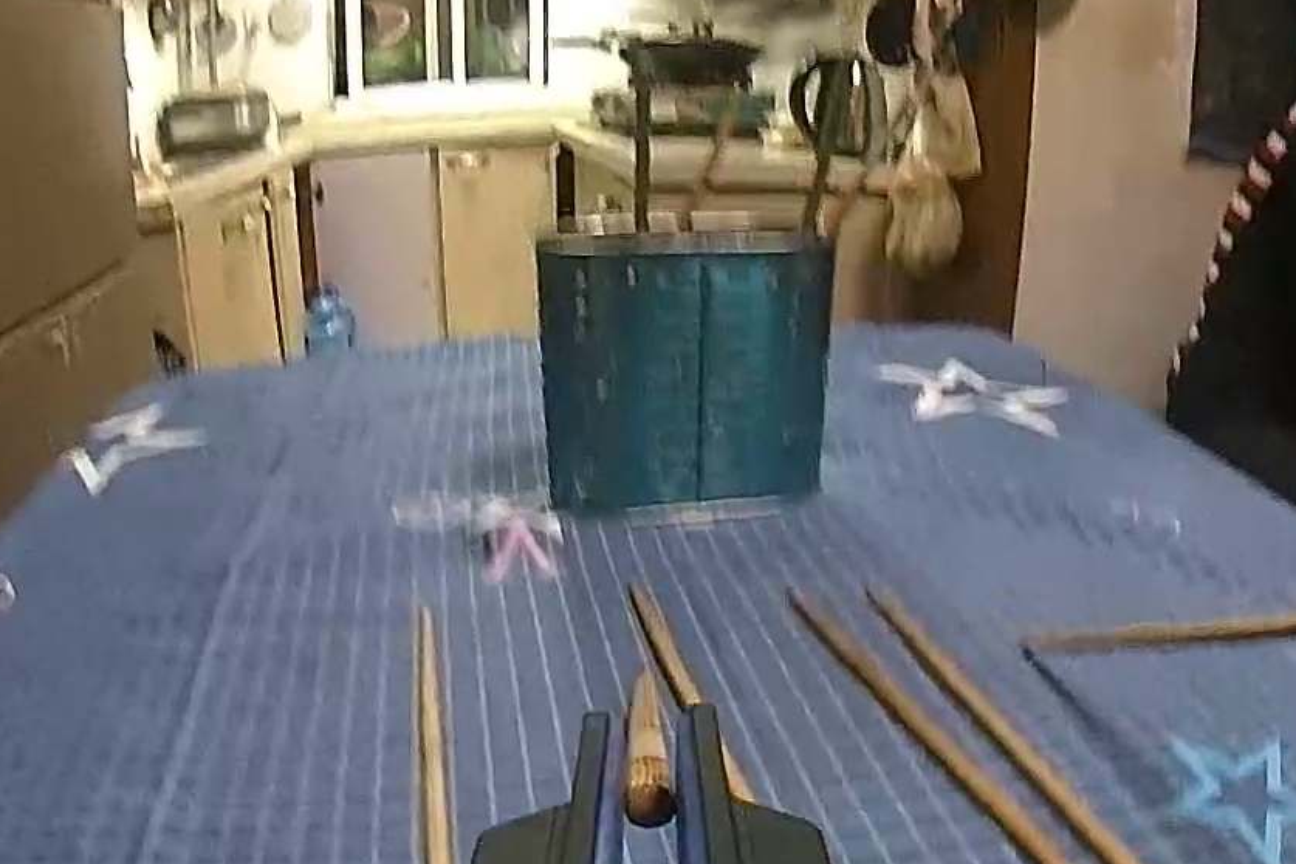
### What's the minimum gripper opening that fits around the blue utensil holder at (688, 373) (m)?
Approx. 0.145 m.

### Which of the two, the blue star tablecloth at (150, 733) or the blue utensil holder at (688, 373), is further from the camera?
The blue utensil holder.

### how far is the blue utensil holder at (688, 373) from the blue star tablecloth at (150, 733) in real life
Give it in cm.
Approx. 29.1 cm.

